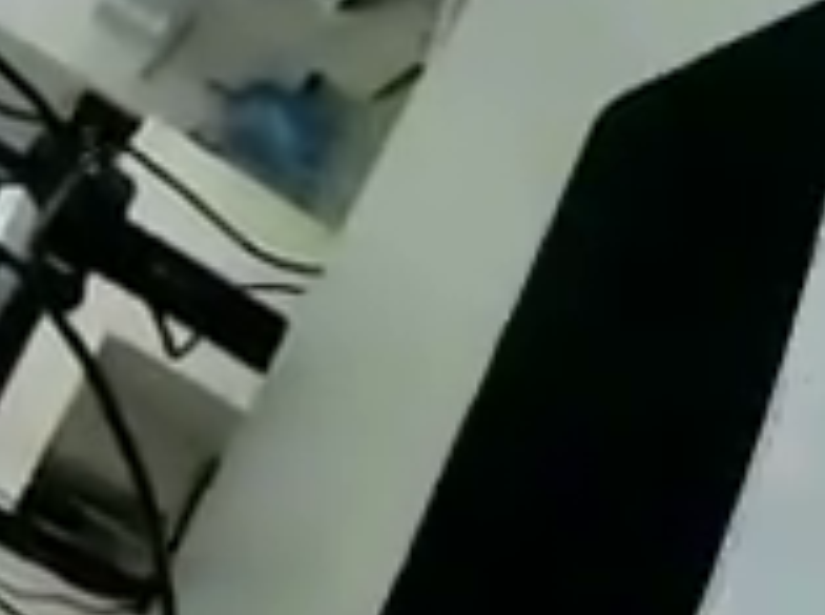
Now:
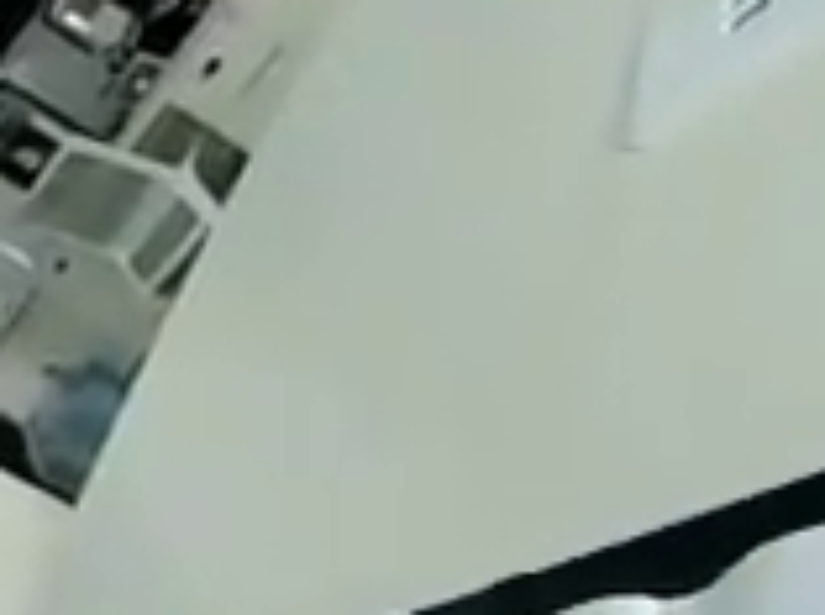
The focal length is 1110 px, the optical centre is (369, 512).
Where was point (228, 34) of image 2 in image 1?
out of view
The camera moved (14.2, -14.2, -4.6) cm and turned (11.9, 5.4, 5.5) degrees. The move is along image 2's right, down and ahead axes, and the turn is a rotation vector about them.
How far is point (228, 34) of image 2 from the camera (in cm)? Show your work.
Same point in image 1: out of view, so can't triangulate
Depth ≈ 251.5 cm
